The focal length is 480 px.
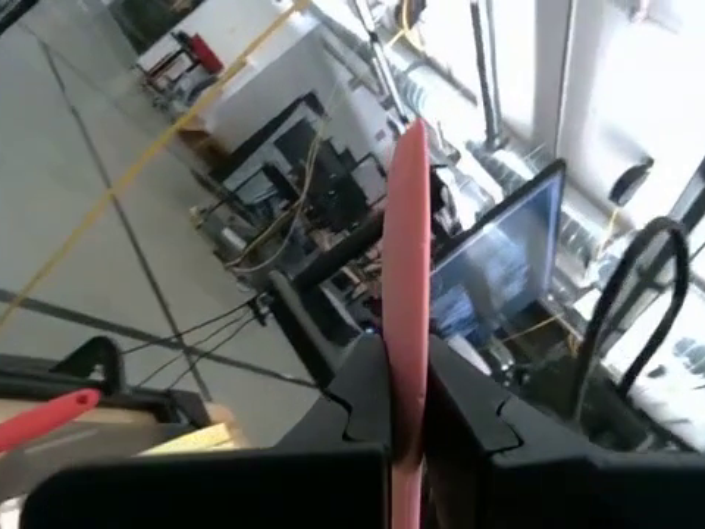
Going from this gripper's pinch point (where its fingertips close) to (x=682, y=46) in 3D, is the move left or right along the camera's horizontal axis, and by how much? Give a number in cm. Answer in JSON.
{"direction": "right", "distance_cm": 178.1}

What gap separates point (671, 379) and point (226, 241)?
156.69 inches

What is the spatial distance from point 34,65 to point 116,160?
1.000 m

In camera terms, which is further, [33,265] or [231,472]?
[33,265]

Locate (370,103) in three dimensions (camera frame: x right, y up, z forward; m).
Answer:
(0.190, 1.652, 4.896)

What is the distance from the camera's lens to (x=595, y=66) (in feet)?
10.286

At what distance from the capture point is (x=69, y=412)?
0.980 feet

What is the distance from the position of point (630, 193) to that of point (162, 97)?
456.6 centimetres

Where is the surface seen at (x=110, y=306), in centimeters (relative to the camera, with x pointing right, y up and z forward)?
(-121.0, -21.0, 238.3)

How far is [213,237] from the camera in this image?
4692mm

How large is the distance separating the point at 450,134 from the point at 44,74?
11.706 feet

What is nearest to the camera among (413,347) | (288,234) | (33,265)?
(413,347)

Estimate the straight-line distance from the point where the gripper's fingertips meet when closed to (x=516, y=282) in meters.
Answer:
1.071

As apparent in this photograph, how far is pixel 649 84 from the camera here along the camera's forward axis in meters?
2.875

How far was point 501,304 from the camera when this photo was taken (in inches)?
45.87

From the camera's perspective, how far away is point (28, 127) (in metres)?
2.999

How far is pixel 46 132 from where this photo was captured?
314.5 centimetres

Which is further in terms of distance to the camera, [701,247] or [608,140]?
[608,140]

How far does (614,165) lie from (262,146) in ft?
10.769

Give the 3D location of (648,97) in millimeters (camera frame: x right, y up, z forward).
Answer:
(1852, 1043, 2936)

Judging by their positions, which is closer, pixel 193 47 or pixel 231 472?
pixel 231 472

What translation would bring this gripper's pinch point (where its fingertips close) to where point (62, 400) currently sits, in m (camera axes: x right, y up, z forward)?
(-0.195, -0.066, 0.191)

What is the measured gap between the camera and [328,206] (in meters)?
4.849

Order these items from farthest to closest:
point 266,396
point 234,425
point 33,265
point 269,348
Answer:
point 269,348 → point 266,396 → point 33,265 → point 234,425

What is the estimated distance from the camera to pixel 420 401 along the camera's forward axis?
0.082 m

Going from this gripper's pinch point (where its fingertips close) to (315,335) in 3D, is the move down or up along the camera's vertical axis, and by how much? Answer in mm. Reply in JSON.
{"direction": "down", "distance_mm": 118}

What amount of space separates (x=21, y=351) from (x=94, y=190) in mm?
1787
